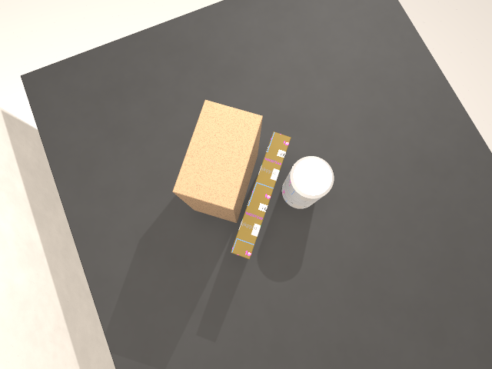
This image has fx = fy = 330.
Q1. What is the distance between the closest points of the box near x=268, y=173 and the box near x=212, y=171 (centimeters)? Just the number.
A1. 1.2

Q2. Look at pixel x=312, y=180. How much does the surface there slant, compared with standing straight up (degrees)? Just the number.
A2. 90

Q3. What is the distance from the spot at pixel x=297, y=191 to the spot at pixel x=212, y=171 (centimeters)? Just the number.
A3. 13.9

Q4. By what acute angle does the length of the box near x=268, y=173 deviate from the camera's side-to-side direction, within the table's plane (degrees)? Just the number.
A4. 71

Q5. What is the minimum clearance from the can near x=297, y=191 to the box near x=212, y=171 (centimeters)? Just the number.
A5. 6.1

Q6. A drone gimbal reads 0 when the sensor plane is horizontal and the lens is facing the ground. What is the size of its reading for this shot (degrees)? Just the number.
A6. 12

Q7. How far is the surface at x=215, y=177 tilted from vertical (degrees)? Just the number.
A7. 90

